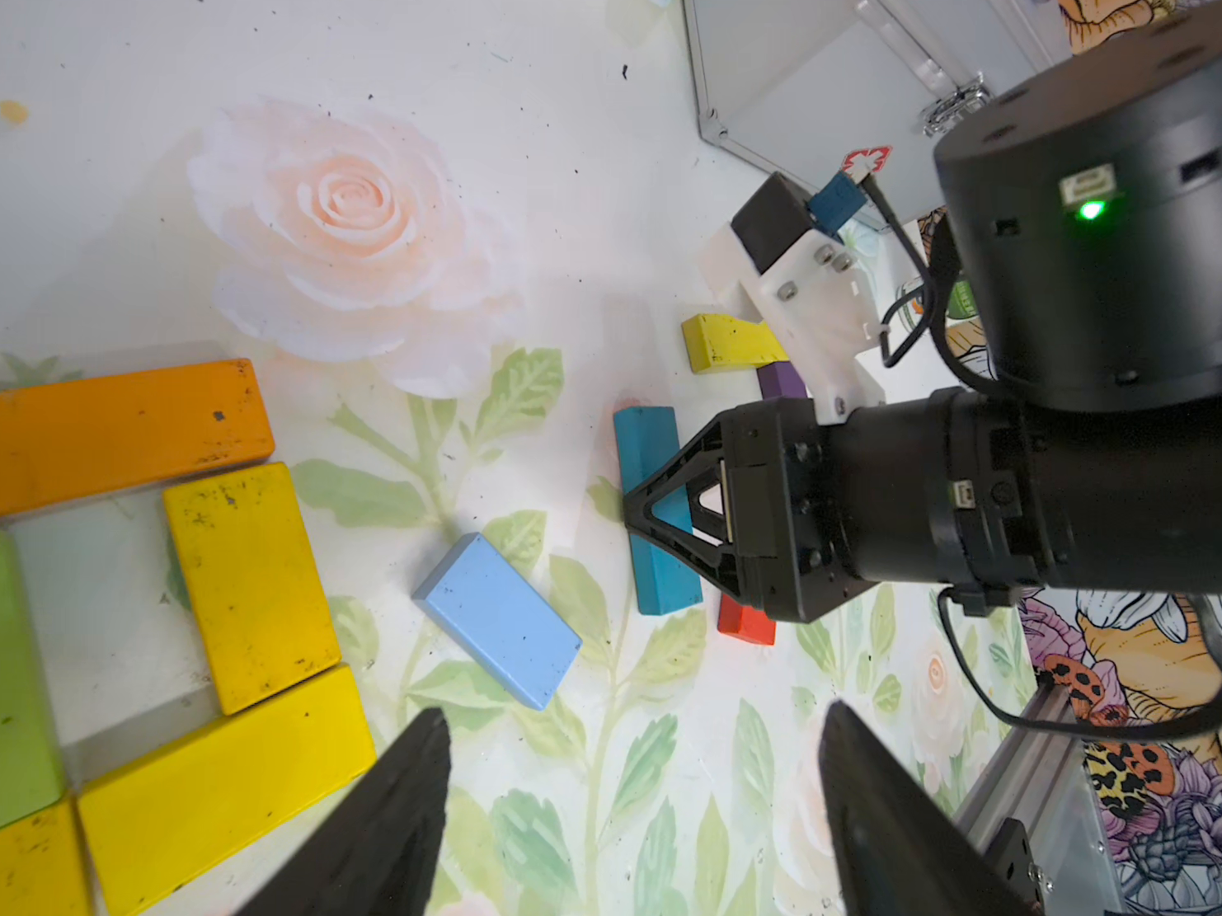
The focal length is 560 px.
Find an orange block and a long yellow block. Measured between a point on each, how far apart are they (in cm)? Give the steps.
Orange block: at (40, 444), depth ≈ 13.6 cm
Long yellow block: at (199, 798), depth ≈ 14.0 cm
Offset in the image plane ≈ 9.1 cm
Depth offset = 14.0 − 13.6 = 0.4 cm
Straight-line distance = √(offset in the image plane² + depth offset²) = √(9.1² + 0.4²) = 9.1 cm
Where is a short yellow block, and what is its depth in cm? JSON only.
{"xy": [2, 887], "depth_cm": 11.8}
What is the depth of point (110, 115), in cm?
16.9
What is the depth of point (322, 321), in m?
0.20
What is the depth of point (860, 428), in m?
0.19
